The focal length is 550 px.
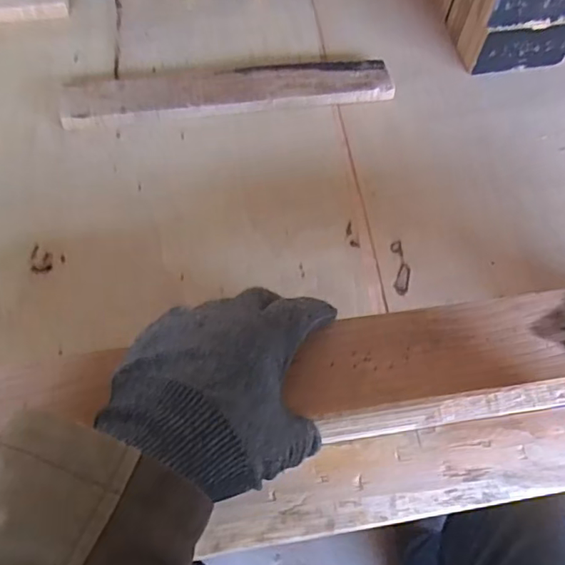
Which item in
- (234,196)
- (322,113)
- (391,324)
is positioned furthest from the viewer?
(322,113)

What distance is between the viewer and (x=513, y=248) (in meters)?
0.529

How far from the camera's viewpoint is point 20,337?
0.468 m

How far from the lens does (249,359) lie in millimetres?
281

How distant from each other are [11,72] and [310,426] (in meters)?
0.520

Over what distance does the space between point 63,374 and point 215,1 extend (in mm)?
518

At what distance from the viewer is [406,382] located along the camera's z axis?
1.123 ft

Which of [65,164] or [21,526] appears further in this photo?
[65,164]

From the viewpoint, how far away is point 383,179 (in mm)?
557

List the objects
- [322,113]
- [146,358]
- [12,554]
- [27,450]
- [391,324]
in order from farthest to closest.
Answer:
[322,113] > [391,324] > [146,358] > [27,450] > [12,554]

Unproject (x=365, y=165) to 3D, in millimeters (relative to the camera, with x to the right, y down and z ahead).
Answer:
(85, -119, 564)

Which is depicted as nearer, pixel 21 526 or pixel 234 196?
pixel 21 526

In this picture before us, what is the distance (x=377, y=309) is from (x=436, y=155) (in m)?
0.188

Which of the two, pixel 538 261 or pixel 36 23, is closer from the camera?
pixel 538 261

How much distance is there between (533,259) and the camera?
20.50 inches

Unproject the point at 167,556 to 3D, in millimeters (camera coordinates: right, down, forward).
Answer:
(-50, 120, 241)

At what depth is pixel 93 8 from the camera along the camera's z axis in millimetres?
649

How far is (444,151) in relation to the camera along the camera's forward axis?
574 mm

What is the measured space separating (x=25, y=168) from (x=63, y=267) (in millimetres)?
123

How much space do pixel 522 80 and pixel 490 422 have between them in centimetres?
40.2

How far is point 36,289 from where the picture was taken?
0.489m

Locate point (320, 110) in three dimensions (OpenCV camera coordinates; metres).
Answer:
(0.041, -0.186, 0.596)

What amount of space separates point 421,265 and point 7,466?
15.36 inches
